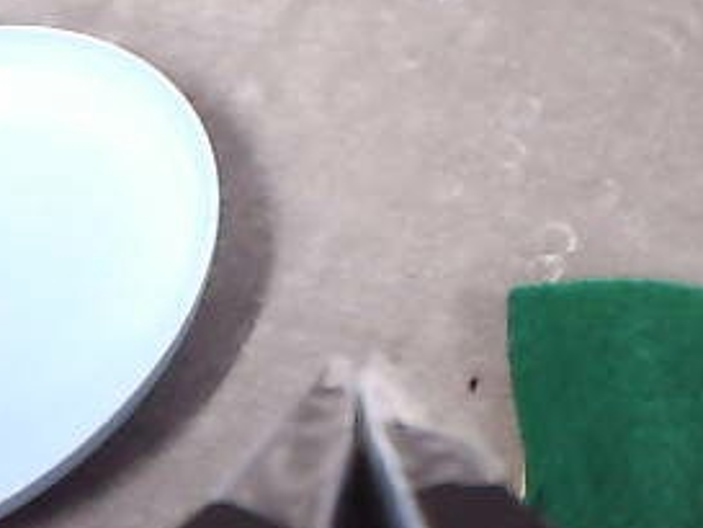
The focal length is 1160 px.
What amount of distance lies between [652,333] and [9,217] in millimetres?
205

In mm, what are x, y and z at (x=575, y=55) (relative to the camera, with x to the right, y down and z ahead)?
(76, -71, 389)

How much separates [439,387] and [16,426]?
11.7 cm

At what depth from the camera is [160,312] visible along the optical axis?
1.105 ft

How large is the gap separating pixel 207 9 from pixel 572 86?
0.466 ft

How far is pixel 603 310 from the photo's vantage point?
29.1cm

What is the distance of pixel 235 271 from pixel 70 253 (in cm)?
5.1

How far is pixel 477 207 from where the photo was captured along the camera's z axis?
358 millimetres

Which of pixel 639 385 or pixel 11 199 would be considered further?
pixel 11 199

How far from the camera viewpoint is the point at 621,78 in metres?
0.380

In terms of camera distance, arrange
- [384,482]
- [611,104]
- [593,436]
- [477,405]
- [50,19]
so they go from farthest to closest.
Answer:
[50,19], [611,104], [477,405], [593,436], [384,482]

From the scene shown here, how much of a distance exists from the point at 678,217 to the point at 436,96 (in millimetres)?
92

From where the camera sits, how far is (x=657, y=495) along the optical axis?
26.8 centimetres

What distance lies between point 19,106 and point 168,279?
9.5cm

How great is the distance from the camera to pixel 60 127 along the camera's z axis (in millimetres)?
385

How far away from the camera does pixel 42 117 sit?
38.8cm

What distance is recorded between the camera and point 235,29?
16.60 inches

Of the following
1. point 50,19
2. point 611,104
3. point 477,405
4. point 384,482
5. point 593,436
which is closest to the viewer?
point 384,482

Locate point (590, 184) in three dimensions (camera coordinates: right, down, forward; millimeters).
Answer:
(74, -25, 356)

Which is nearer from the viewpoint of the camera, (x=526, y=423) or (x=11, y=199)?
(x=526, y=423)

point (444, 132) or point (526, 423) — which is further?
point (444, 132)

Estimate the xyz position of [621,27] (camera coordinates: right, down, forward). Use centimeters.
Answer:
(9.3, -8.2, 39.4)

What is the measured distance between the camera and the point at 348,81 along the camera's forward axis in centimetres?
39.8
